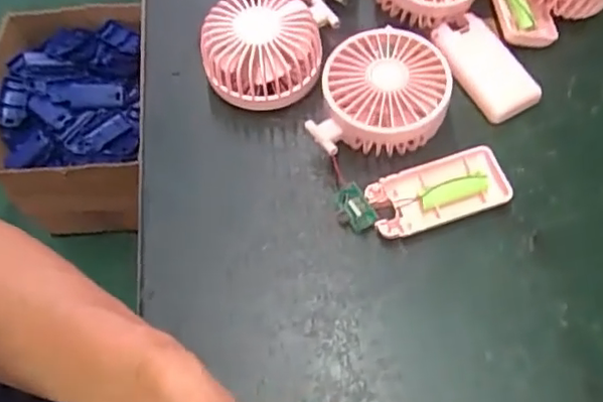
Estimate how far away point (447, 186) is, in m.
0.415
